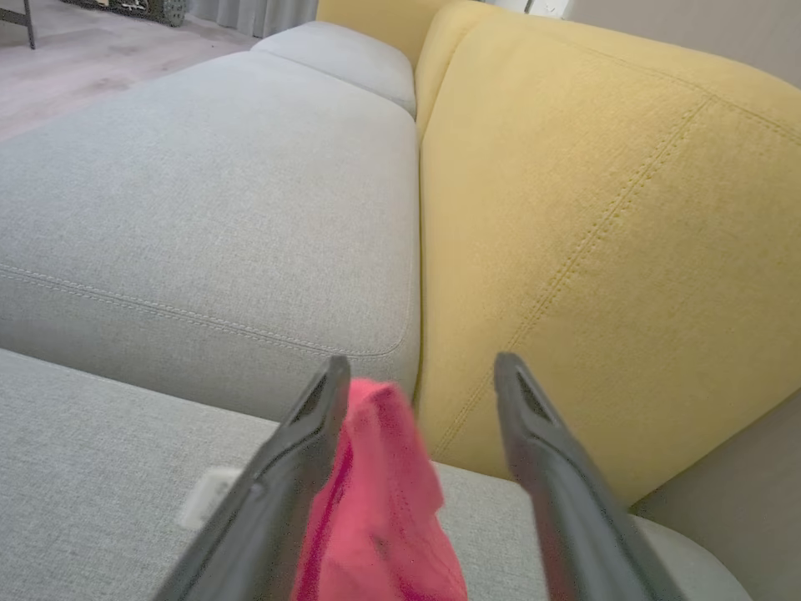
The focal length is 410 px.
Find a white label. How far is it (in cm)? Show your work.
Location: (200, 503)
Opposite edges: (184, 527), (226, 467)
Size in the image = sqrt((226 - 184)^2 + (527 - 467)^2) = 73 px
Physical size: about 4.0 cm
Distance = focal length * physical size / size in the image = 410 * 4.0 / 73 = 22.5 cm
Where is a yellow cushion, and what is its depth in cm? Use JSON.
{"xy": [667, 218], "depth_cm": 27.3}
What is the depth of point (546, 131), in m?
0.372
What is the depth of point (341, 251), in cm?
51.2
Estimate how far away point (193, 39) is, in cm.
230.1
